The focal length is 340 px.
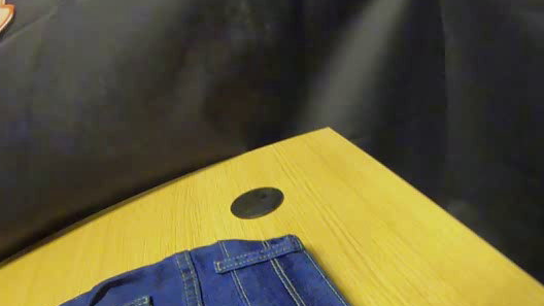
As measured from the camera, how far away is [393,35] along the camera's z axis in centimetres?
48.5

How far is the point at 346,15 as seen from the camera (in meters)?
0.45

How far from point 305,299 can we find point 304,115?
1.154ft

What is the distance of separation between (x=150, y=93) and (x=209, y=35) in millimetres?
100

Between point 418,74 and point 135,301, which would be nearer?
point 135,301

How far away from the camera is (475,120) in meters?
0.49

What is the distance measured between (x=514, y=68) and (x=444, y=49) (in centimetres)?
13.8

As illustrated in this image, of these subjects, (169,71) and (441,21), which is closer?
(169,71)

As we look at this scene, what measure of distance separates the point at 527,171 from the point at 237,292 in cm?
49.1

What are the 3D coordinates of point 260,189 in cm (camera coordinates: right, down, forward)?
(-1.3, 4.3, 35.7)

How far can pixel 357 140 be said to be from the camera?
0.53 m

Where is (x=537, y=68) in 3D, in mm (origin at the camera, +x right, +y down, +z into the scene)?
(366, -171, 359)

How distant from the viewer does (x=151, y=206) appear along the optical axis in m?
0.39

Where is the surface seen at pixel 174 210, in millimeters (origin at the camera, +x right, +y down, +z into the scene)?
(-114, 67, 362)

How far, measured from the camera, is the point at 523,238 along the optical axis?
0.43 m

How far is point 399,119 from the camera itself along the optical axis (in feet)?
1.76

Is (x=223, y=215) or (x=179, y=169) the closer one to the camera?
(x=223, y=215)

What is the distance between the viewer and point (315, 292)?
0.18m

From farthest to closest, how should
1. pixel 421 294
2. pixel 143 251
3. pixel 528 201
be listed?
pixel 528 201 → pixel 143 251 → pixel 421 294

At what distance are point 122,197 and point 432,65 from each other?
53.5 centimetres

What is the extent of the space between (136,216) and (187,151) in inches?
4.31

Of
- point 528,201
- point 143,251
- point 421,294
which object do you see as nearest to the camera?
point 421,294

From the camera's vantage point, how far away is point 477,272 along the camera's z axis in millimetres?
170
